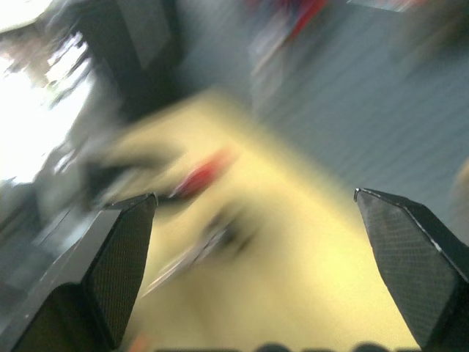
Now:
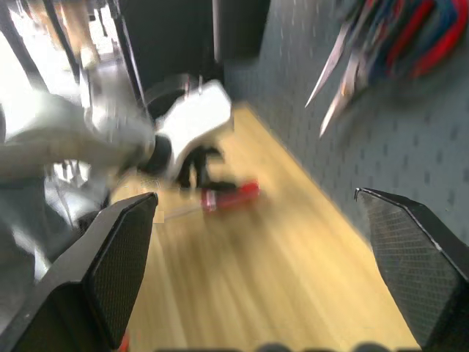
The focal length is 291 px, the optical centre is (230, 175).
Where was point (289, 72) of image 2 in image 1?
[233, 69]
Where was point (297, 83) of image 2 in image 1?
[242, 77]
